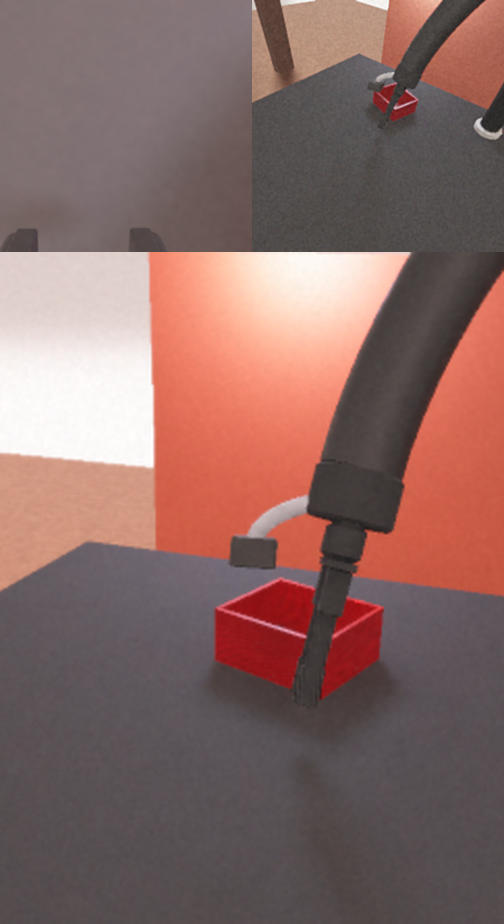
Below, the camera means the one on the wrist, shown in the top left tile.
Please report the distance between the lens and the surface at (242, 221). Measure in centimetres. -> Estimated at 13.1 cm.
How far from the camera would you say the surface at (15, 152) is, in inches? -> Depth: 6.0 in.
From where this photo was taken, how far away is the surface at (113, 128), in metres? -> About 0.143 m from the camera.
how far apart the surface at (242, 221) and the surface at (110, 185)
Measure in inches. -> About 2.6 in.
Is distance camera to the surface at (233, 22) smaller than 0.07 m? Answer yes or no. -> no
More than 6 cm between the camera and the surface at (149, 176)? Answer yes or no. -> yes
